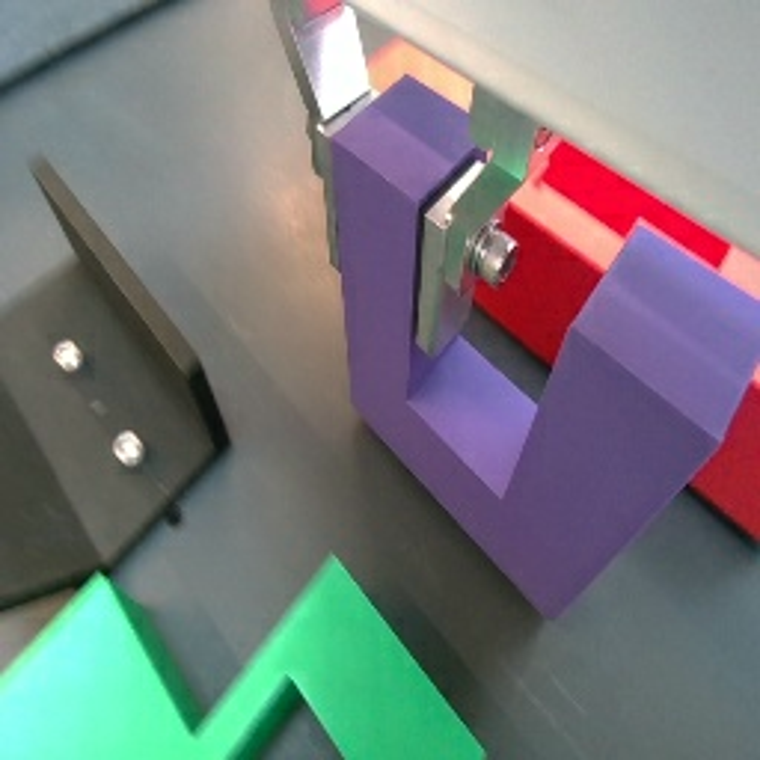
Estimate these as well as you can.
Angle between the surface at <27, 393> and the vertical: 89°
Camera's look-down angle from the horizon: 57°
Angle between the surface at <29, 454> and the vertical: 39°
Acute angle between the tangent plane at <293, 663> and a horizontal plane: 1°
